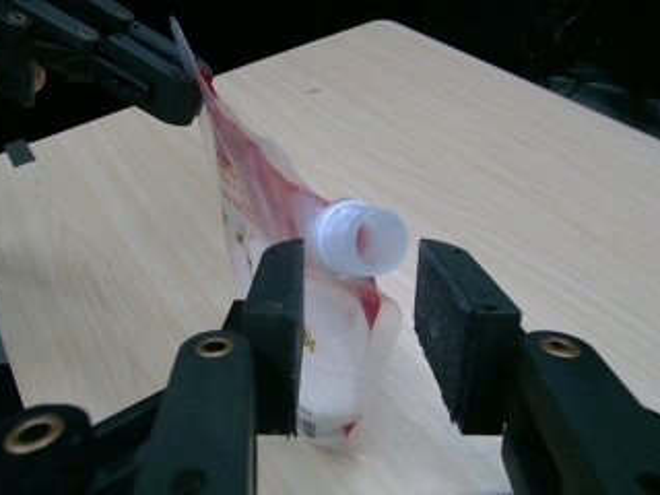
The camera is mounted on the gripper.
In the real scene, the spot at (557, 203) and the spot at (646, 141) are separated by 15.6cm, point to point.
In the real scene, the spot at (17, 147) and the spot at (421, 172) are separated by 41.7cm, point to point.
In the real scene, the spot at (609, 190) and the spot at (588, 168) are separated by 3.3cm, point to point.
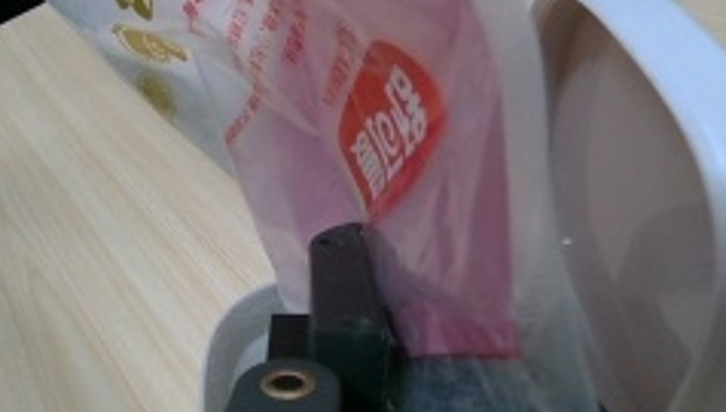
In the real scene, the lid at (660, 212) and the bag at (327, 56) are separated by 5.5cm, point to point.
In the real scene, the spot at (477, 181) and the spot at (617, 157) are separated by 6.0cm, point to point.
In the real scene, the spot at (550, 291) and the spot at (215, 62) are separated by 10.1cm, point to point.
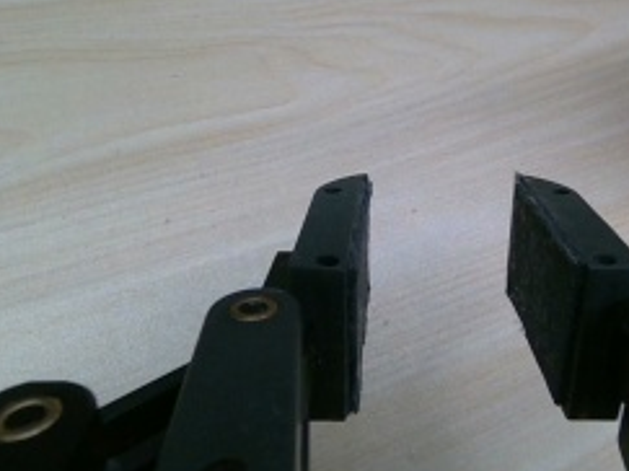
In the real scene, the spot at (415, 244) and the spot at (443, 262) are separated by 0.9cm, point to point.
In the real scene, the spot at (200, 376) and the spot at (68, 205) are separated by 9.7cm, point to point.
In the real scene, the spot at (366, 156) and the spot at (379, 218) are separated by 2.1cm, point to point.
